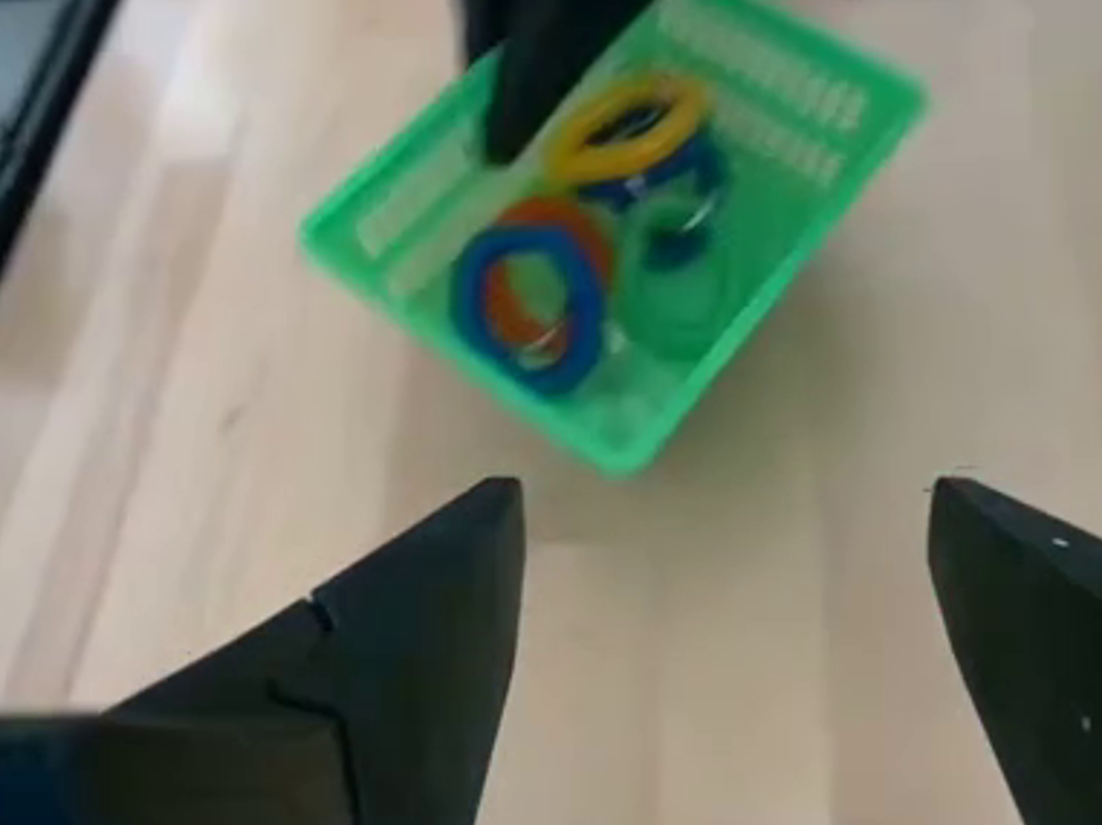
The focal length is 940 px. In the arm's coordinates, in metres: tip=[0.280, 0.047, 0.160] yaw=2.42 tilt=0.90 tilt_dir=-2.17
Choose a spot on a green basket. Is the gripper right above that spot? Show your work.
Green basket: pixel (817, 108)
Spot straight below the gripper: (790, 746)
Offset right in the image ~ 0.022 m
Offset up in the image ~ 0.167 m
Image right, in the arm's axes = (cos(yaw), sin(yaw)) = (cos(2.42), sin(2.42)) = (-0.751, 0.661)
Image up, in the arm's axes = (-sin(yaw), cos(yaw)) = (-0.661, -0.751)
Move = offset right * image right + offset up * image up = 0.022 * (-0.751, 0.661) + 0.167 * (-0.661, -0.751) = (-0.127, -0.111) m
New position = tip + move = (0.280, 0.047) + (-0.127, -0.111) = (0.153, -0.064) m
Length of the move = sqrt((-0.127)**2 + (-0.111)**2) = 0.169 m
Lined up (within 0.02 m)? 0.169 >= 0.02, so no
